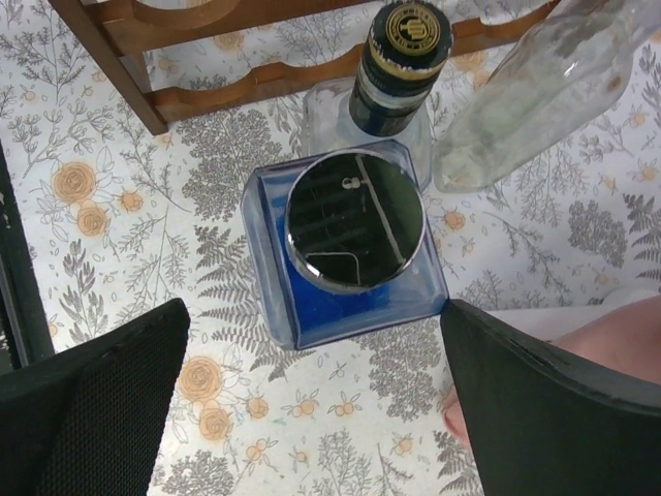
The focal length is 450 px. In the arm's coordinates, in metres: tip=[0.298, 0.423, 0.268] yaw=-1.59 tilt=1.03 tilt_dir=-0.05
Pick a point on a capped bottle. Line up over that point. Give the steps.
Capped bottle: pixel (400, 52)
Where the gripper would land: (315, 308)
Gap right in the picture ≈ 0.027 m
Gap up in the picture ≈ 0.082 m
Picture right, in the arm's axes = (cos(yaw), sin(yaw)) = (cos(-1.59), sin(-1.59)) = (-0.019, -1.000)
Picture up, in the arm's axes = (-sin(yaw), cos(yaw)) = (1.000, -0.019)
Move = gap right × picture right + gap up × picture up = 0.027 × (-0.019, -1.000) + 0.082 × (1.000, -0.019) = (0.081, -0.029) m
Goal = tip + move = (0.298, 0.423) + (0.081, -0.029) = (0.379, 0.394) m
Length of the move = √(0.081² + (-0.029)²) = 0.086 m
Already lined up (within 0.02 m)? 0.086 ≥ 0.02, so no
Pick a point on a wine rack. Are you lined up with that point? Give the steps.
Wine rack: pixel (217, 94)
Where the gripper would land: (315, 308)
Gap right in the picture ≈ -0.078 m
Gap up in the picture ≈ 0.203 m
Picture right, in the arm's axes = (cos(yaw), sin(yaw)) = (cos(-1.59), sin(-1.59)) = (-0.019, -1.000)
Picture up, in the arm's axes = (-sin(yaw), cos(yaw)) = (1.000, -0.019)
Move = gap right × picture right + gap up × picture up = -0.078 × (-0.019, -1.000) + 0.203 × (1.000, -0.019) = (0.204, 0.074) m
Goal = tip + move = (0.298, 0.423) + (0.204, 0.074) = (0.502, 0.497) m
Length of the move = √(0.204² + 0.074²) = 0.217 m
Lined up (within 0.02 m)? 0.217 ≥ 0.02, so no
